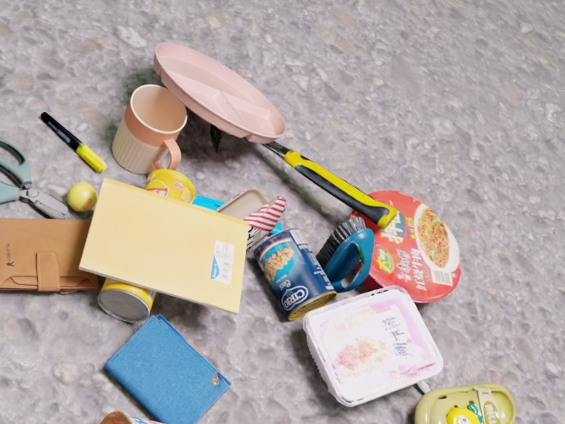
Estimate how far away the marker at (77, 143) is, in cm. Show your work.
Edge pixels: (42, 112), (103, 171)
Physical size across the line of sight ≈ 12.1 cm
Size in the image = √((103 − 42)² + (171 − 112)²) = 85 px
Focal length ≈ 770 px
Depth = focal length × physical size / size in the image = 770 × 12.1 / 85 = 109.6 cm
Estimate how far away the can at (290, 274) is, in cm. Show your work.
Edge pixels: (273, 234), (313, 309)
Physical size across the line of sight ≈ 11.9 cm
Size in the image = √((313 − 273)² + (309 − 234)²) = 85 px
Depth = focal length × physical size / size in the image = 770 × 11.9 / 85 = 107.8 cm
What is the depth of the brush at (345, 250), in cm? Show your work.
Edge pixels: (349, 217), (349, 290)
Physical size across the line of sight ≈ 10.2 cm
Size in the image = 290 − 217 = 73 px
Depth = focal length × physical size / size in the image = 770 × 10.2 / 73 = 107.6 cm
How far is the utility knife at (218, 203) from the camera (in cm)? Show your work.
Edge pixels: (194, 199), (282, 229)
Physical size across the line of sight ≈ 13.7 cm
Size in the image = √((282 − 194)² + (229 − 199)²) = 93 px
Depth = focal length × physical size / size in the image = 770 × 13.7 / 93 = 113.4 cm
